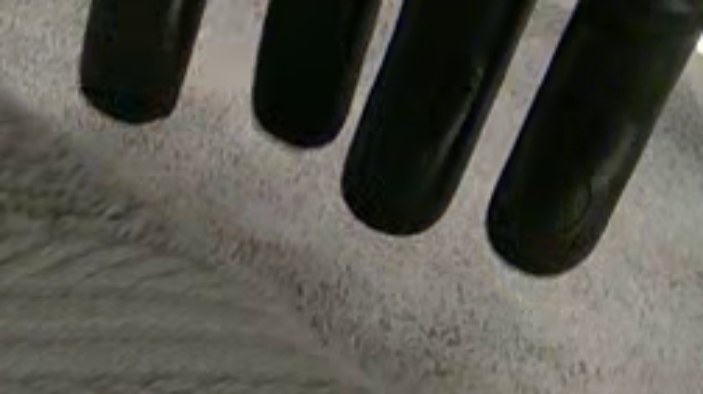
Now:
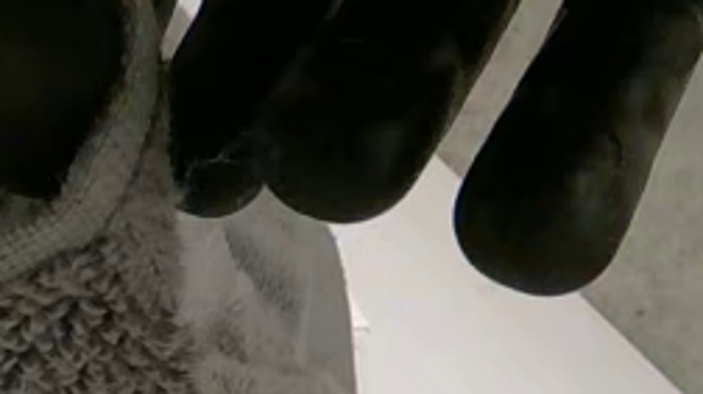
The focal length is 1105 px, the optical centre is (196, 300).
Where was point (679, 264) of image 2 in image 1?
out of view
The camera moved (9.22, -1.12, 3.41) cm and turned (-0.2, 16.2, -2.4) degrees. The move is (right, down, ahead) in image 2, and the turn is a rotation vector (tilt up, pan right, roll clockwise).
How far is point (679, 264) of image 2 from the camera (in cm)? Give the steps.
Match in image 1: out of view, so can't triangulate
Depth by eye ≈ 66.6 cm
